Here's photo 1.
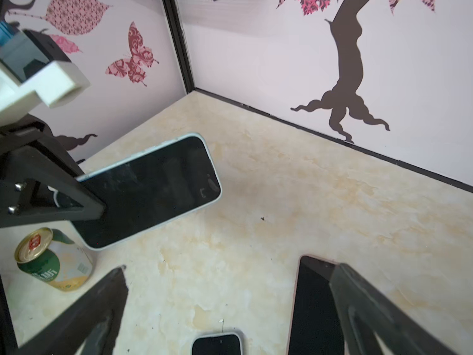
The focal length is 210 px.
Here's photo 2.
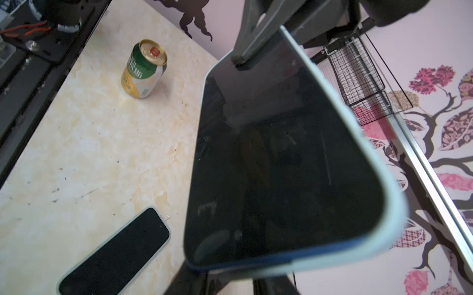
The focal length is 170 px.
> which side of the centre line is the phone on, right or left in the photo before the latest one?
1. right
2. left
2.
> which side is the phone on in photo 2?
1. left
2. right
1.
